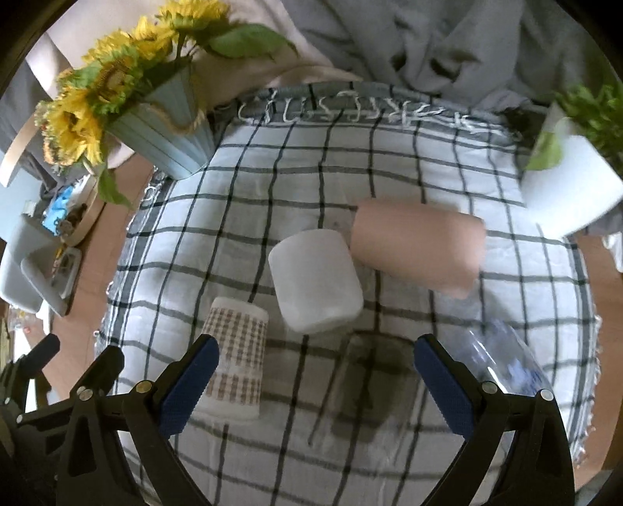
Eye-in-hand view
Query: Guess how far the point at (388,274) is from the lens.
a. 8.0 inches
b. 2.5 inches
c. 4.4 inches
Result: a
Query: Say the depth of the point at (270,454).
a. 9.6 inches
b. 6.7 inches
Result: b
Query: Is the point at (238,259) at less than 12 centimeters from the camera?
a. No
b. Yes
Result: a
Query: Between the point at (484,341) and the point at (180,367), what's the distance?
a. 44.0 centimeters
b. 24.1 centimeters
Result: b
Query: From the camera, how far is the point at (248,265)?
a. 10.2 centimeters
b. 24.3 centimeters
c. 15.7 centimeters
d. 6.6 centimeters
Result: b
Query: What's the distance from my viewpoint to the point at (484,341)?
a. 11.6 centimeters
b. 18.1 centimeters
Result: b
